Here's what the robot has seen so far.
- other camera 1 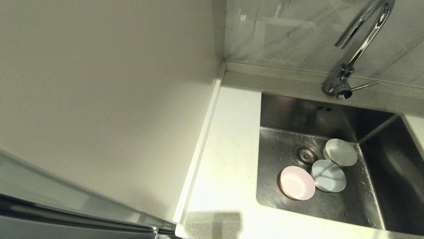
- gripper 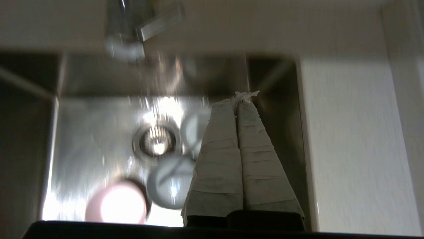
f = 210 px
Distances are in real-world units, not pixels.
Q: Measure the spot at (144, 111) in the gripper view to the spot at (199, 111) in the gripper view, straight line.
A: Approximately 130 millimeters
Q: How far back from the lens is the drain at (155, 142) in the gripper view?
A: Approximately 501 millimeters
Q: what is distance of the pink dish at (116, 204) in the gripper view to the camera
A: Approximately 465 millimeters
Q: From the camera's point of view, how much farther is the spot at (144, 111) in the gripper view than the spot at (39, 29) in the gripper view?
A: Approximately 213 millimeters
